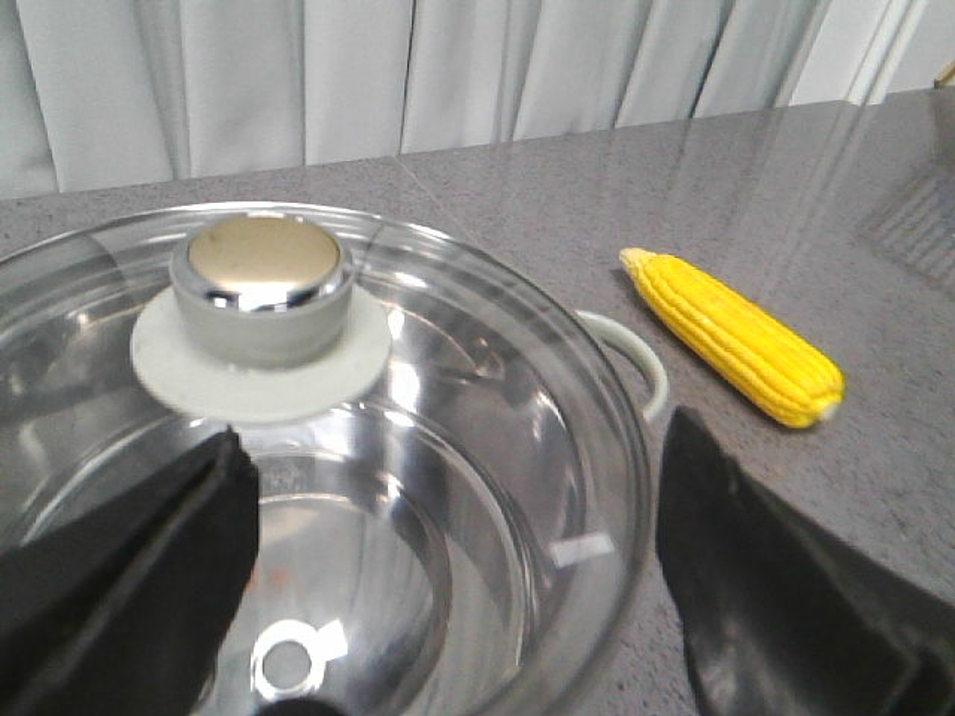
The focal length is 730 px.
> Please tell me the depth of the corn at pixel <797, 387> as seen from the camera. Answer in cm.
43.4
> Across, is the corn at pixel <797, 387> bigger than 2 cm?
Yes.
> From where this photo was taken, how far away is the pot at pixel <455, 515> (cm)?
31.7
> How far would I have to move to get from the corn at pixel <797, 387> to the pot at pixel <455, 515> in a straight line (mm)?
234
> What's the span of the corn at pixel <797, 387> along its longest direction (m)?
0.185
